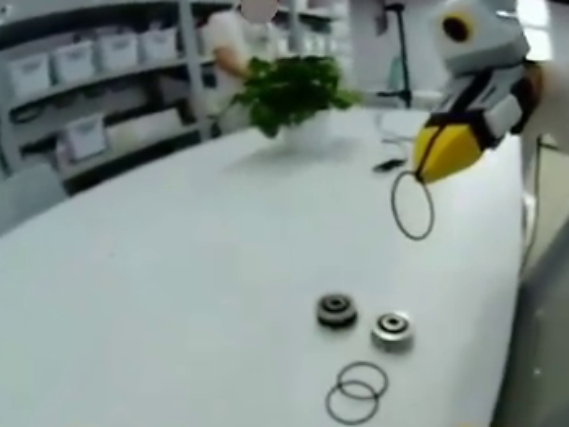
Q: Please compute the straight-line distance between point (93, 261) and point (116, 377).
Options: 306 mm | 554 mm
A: 306 mm
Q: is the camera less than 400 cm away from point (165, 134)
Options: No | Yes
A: Yes
